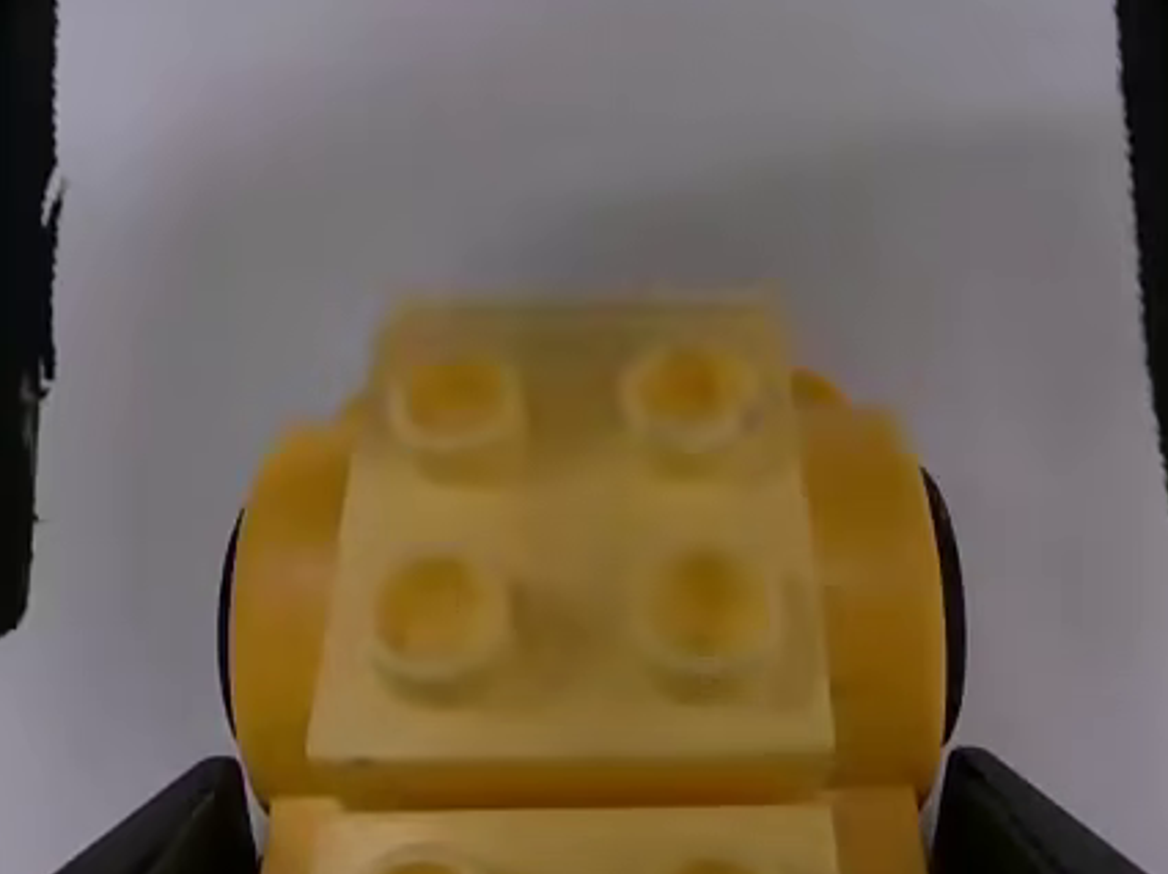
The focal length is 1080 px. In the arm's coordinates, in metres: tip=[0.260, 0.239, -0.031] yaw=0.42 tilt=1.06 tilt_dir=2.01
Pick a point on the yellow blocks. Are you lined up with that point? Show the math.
Yellow blocks: pixel (567, 699)
Spot straight below the gripper: (599, 817)
Offset right in the picture: about -0.001 m
Offset up in the picture: about -0.002 m
Picture right, in the arm's axes = (cos(yaw), sin(yaw)) = (cos(0.42), sin(0.42)) = (0.913, 0.408)
Picture up, in the arm's axes = (-sin(yaw), cos(yaw)) = (-0.408, 0.913)
Move = offset right * picture right + offset up * picture up = -0.001 * (0.913, 0.408) + (-0.002) * (-0.408, 0.913) = (0.000, -0.002) m
Target = tip + move = (0.260, 0.239) + (0.000, -0.002) = (0.260, 0.237) m
Length of the move = sqrt(0.000^2 + (-0.002)^2) = 0.002 m
Lined up (within 0.02 m)? 0.002 < 0.02, so yes
